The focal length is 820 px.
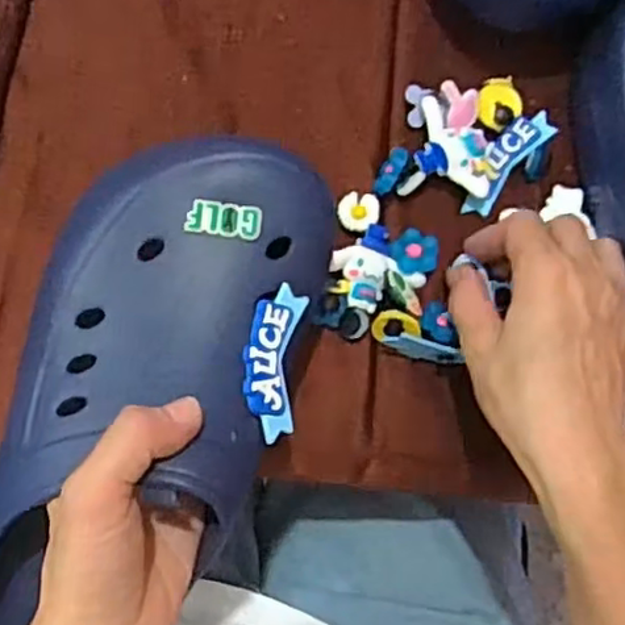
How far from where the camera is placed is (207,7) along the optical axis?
1.433 feet

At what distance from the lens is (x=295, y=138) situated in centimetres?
43.7

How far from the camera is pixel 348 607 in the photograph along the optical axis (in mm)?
488

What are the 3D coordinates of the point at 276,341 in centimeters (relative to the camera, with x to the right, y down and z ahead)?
(-1.5, 1.2, 33.7)

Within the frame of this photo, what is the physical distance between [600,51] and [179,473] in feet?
1.016

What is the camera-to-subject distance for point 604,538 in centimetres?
33.0

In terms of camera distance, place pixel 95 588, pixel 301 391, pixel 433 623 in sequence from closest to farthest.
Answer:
pixel 95 588, pixel 301 391, pixel 433 623

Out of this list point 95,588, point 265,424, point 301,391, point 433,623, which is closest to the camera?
point 95,588

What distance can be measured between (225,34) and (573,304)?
0.226 m

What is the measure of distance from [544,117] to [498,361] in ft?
0.508

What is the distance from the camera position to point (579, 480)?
0.331m

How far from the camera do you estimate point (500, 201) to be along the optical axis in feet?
1.484

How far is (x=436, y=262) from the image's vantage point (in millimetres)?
425

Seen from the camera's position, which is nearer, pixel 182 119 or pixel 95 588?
pixel 95 588

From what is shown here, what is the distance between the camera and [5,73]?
1.350 feet

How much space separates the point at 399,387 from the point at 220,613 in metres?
0.182

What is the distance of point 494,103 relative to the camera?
447mm

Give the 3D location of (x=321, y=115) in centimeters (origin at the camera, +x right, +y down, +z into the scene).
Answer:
(0.5, -10.4, 44.1)

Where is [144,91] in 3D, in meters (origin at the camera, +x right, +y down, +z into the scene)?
(-0.086, -0.113, 0.422)

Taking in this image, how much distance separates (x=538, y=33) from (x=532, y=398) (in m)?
0.227

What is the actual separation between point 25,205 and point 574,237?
0.871 ft

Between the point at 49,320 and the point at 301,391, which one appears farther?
the point at 301,391
